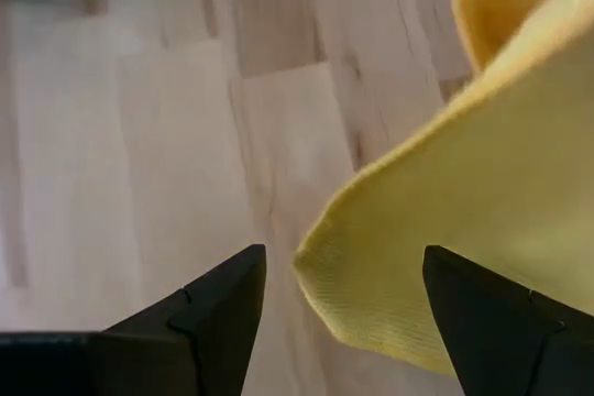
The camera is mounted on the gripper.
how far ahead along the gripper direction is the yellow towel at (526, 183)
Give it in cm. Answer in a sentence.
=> The forward offset of the yellow towel at (526, 183) from the gripper's fingertips along the gripper's axis is 3.6 cm.
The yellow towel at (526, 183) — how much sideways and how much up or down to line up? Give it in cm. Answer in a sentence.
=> Aiming the tool tip at the yellow towel at (526, 183) without moving forward requires 7.1 cm right and 1.5 cm up.
